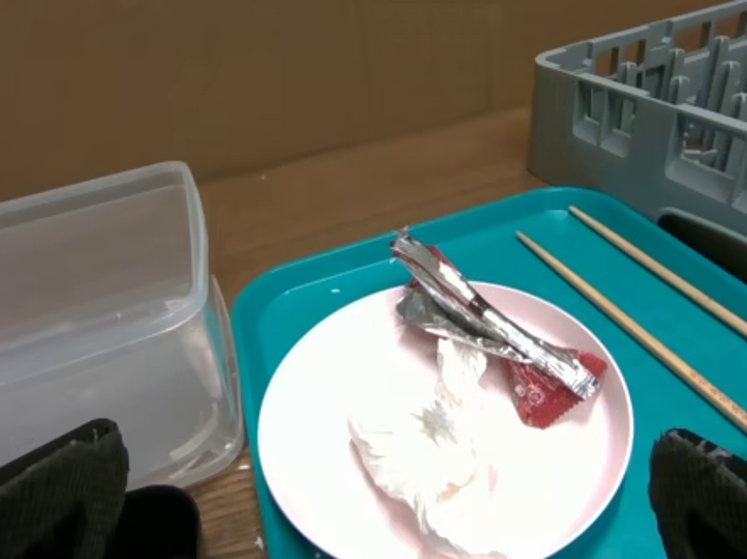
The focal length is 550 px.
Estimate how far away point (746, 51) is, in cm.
51.9
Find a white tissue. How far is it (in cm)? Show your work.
Position in the image: (414, 431)
Endpoints: (359, 454), (478, 447)
Span in the image = sqrt((478 - 359)**2 + (454 - 447)**2) = 119 px
Physical span ~ 5.9 cm
Distance = focal length * physical span / span in the image = 550 * 5.9 / 119 = 27.3 cm
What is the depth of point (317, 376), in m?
0.32
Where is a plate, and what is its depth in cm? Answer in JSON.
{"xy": [361, 356], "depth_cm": 32.8}
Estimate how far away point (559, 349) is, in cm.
28.9
